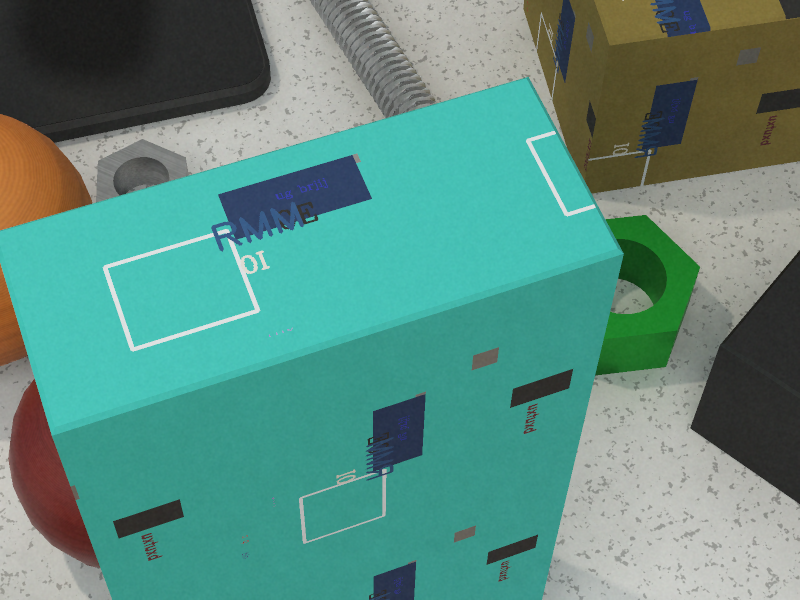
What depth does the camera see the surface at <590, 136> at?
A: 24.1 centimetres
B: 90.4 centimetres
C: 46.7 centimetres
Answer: C: 46.7 centimetres
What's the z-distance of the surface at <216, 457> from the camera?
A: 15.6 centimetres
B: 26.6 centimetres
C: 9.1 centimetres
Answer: B: 26.6 centimetres
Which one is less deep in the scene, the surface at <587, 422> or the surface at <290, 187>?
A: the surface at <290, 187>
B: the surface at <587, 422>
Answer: A: the surface at <290, 187>
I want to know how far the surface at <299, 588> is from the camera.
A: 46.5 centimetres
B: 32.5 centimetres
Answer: B: 32.5 centimetres
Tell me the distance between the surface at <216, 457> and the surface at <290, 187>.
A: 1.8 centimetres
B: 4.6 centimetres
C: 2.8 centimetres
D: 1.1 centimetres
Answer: B: 4.6 centimetres
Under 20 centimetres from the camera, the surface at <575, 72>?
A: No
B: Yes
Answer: A: No
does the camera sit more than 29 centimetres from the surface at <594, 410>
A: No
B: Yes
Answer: B: Yes
